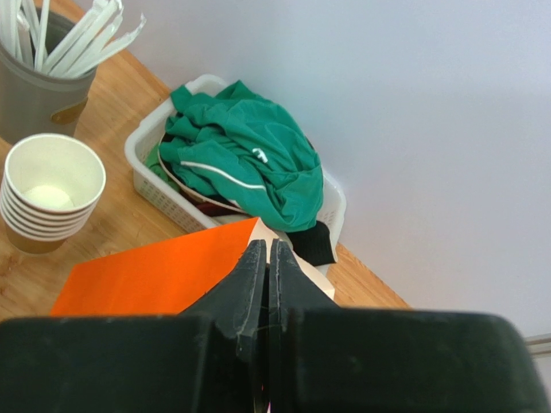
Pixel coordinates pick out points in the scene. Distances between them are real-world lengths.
**Q: distance between the point at (451,309) and the point at (445,121)?**
approximately 449 mm

**Can you tell how far the point at (134,105) is from the camera?**
approximately 643 mm

**The point at (445,121) is less than 800 mm from camera, true? Reply YES or NO.**
YES

**Measure the point at (375,241) to the point at (12,128), straight line.**
approximately 648 mm

**What depth does the camera see the point at (53,330) at?**
approximately 33 mm

**What is the distance between the point at (134,105) and the point at (161,141), measured point to point?**
approximately 147 mm

**How far from the camera would you say the point at (451,309) is?**
approximately 812 mm

**Depth to the point at (12,128), please.**
approximately 465 mm

